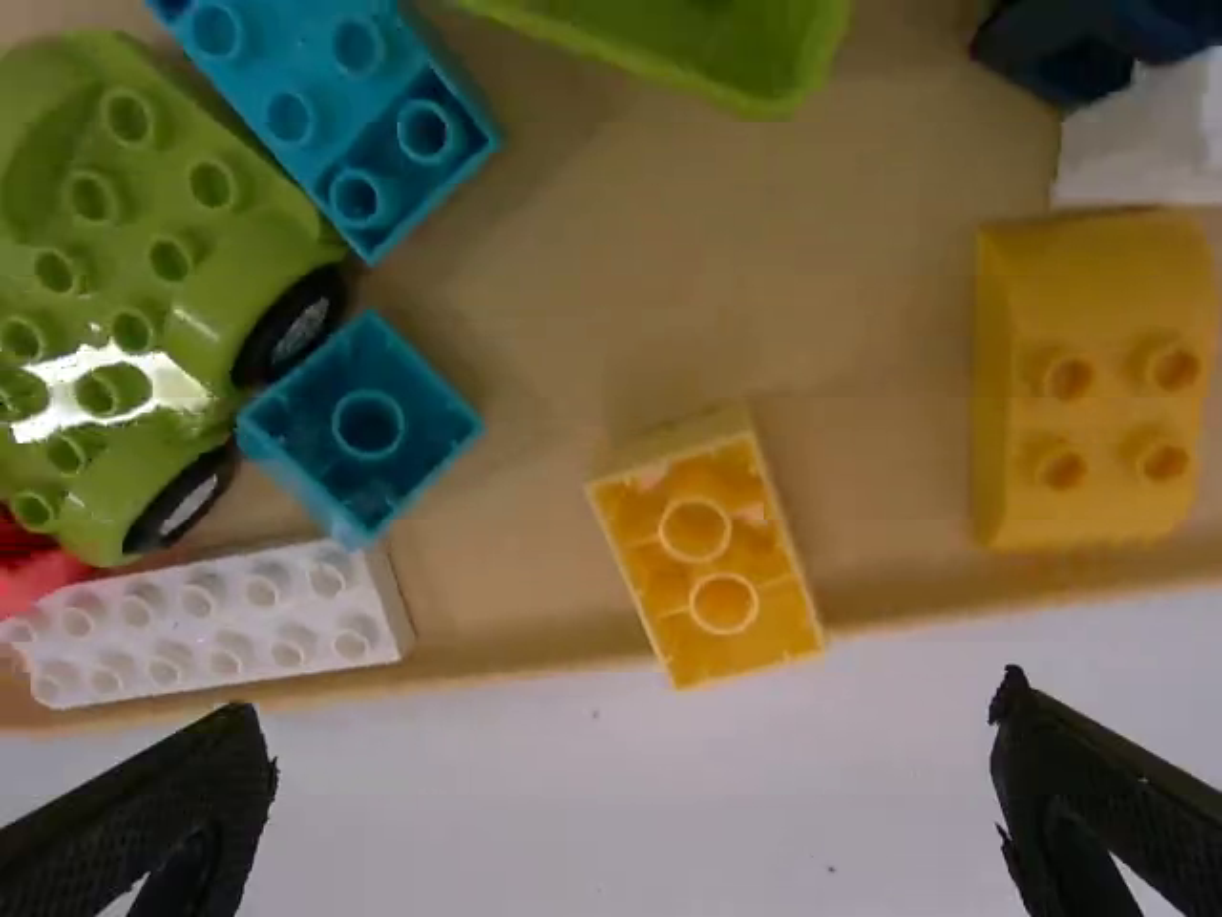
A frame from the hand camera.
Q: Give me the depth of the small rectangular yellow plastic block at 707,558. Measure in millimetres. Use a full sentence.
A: Looking through the camera, the small rectangular yellow plastic block at 707,558 is about 139 mm away.
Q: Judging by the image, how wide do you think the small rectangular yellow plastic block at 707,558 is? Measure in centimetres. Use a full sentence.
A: Measured across, the small rectangular yellow plastic block at 707,558 comes to 3.2 cm.
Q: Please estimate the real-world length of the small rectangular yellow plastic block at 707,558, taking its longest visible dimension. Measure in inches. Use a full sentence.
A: Based on the photo, the length of the small rectangular yellow plastic block at 707,558 is estimated at 1.9 in.
